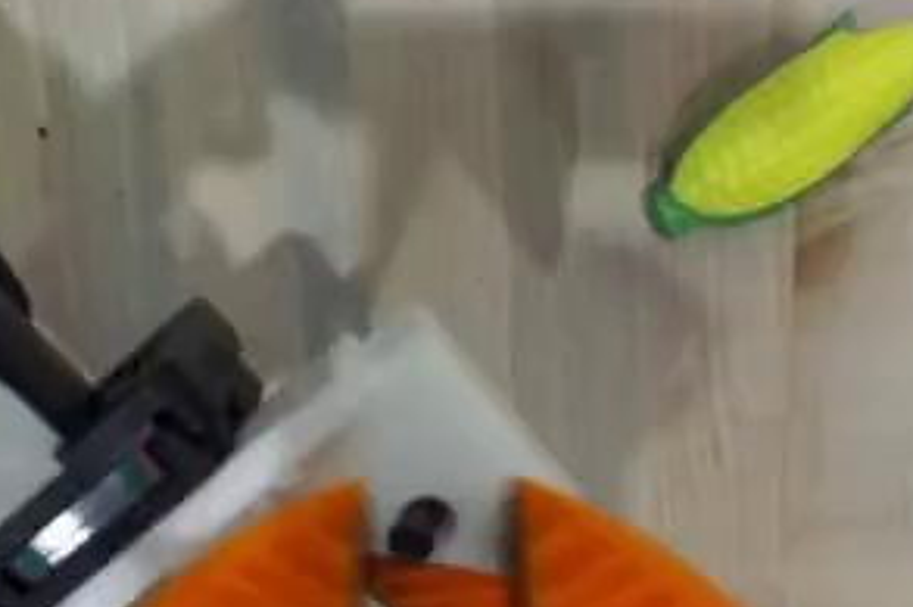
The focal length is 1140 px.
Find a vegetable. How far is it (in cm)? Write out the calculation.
Position in the image: (802, 119)
Edge pixels: (758, 78), (827, 179)
Apparent size = sqrt((827 - 758)**2 + (179 - 78)**2) = 122 px
Physical size ~ 3.5 cm
Depth = focal length * physical size / apparent size = 1140 * 3.5 / 122 = 32.7 cm
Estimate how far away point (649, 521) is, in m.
0.395
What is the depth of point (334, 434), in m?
0.188
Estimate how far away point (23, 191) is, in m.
0.358
